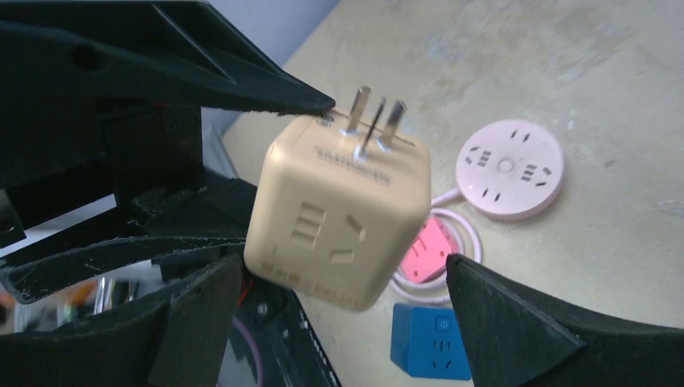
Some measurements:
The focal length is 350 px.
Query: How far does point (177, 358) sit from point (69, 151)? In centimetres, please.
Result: 10.1 centimetres
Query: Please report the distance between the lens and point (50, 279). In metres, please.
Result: 0.140 metres
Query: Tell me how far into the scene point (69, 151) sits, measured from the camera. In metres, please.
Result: 0.137 metres
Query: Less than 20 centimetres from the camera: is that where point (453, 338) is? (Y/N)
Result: N
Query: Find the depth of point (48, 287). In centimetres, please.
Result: 14.1 centimetres
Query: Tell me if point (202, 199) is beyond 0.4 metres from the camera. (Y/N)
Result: N
